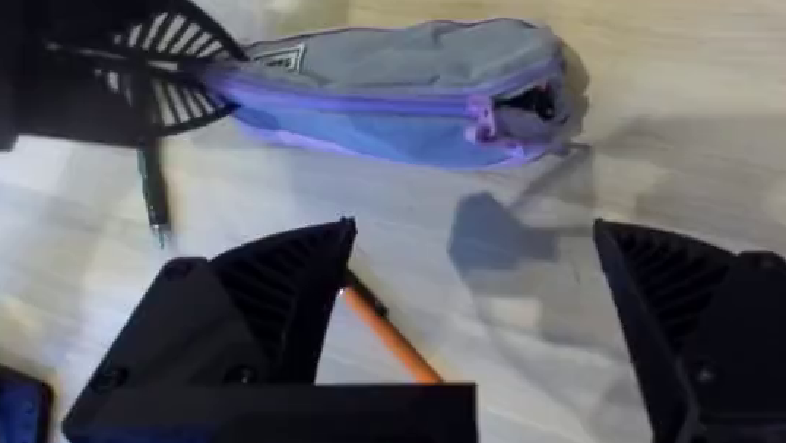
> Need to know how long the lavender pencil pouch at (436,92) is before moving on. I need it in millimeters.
174 millimeters
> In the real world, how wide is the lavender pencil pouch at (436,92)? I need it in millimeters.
72 millimeters
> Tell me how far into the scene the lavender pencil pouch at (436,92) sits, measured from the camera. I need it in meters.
0.253 meters
